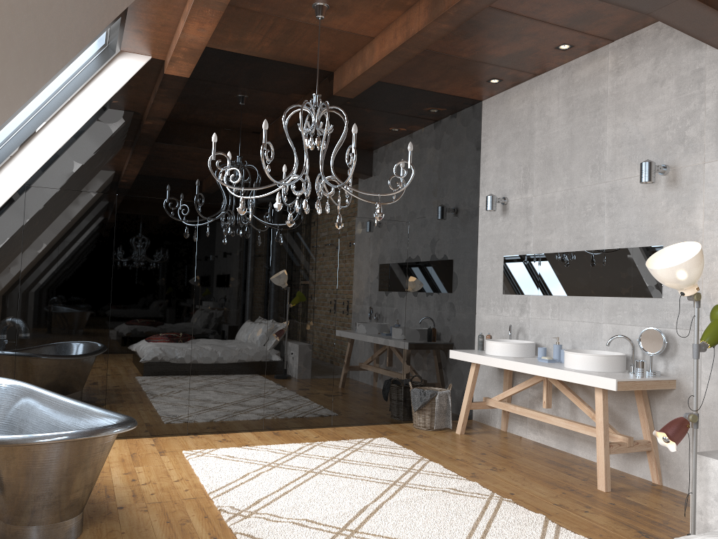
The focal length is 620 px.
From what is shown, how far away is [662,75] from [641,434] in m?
2.63

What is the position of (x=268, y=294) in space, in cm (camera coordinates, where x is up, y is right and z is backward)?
(-22, -81, -562)

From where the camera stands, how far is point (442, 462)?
187 inches

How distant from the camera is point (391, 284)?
20.1 feet

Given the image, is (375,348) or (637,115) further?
(375,348)

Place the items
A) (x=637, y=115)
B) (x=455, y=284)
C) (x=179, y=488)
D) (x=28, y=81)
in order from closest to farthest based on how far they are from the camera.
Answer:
(x=28, y=81) → (x=179, y=488) → (x=637, y=115) → (x=455, y=284)

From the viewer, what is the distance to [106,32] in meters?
4.68

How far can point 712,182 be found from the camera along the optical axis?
4143 millimetres

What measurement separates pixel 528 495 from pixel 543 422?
5.17ft

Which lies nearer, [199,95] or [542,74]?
[199,95]

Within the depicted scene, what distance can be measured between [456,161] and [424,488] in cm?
356

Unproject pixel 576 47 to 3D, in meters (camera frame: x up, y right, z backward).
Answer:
(1.83, 1.79, -5.13)

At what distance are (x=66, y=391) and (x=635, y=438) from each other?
4383 millimetres

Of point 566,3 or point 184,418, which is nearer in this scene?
point 566,3

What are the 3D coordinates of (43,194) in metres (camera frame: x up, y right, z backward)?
(0.59, -2.48, -4.89)

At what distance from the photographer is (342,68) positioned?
5727mm

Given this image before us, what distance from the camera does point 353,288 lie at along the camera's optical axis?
5958 mm

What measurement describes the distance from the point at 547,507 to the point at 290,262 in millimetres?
3020

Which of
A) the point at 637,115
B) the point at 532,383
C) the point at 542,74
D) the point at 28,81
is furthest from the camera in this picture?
the point at 542,74

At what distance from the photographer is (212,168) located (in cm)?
543

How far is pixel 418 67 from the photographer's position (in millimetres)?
5708

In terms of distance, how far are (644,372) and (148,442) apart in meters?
3.78

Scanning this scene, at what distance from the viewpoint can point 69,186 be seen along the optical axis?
496 cm
